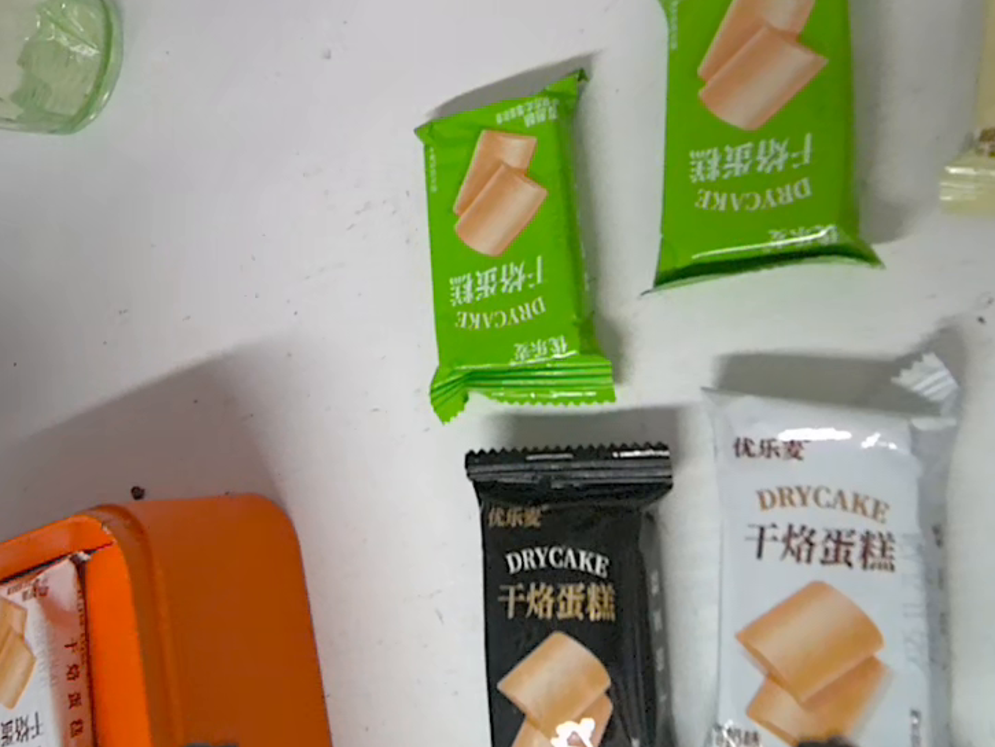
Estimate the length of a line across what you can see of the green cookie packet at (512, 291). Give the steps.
True span ≈ 7.5 cm
Opposite edges: (495, 104), (522, 402)
Span in pixels = sqrt((522 - 495)^2 + (402 - 104)^2) = 299 px
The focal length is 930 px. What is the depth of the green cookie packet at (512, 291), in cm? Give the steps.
Distance from the camera = focal length * true span / span in pixels = 930 * 7.5 / 299 = 23.3 cm
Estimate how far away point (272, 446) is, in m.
0.291
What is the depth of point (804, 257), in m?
0.206
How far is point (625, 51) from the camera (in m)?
0.251
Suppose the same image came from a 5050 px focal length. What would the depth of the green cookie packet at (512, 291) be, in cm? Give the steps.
Distance from the camera = focal length * true span / span in pixels = 5050 * 7.5 / 299 = 126.7 cm
